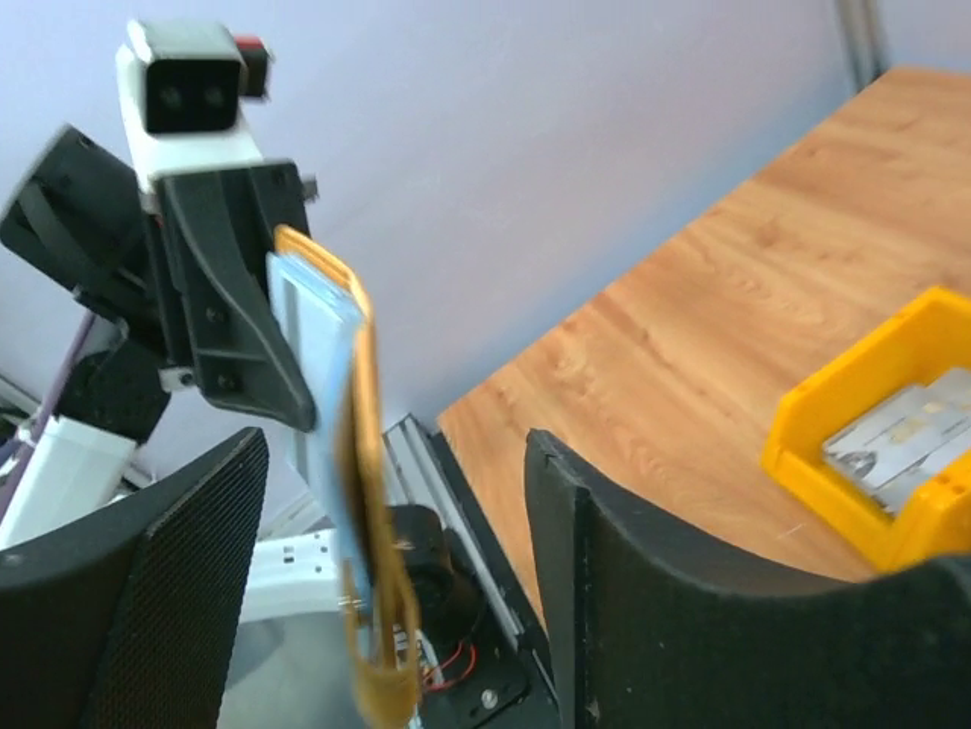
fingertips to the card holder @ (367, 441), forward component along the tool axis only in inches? Approx. 1.4 inches.
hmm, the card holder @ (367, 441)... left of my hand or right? Left.
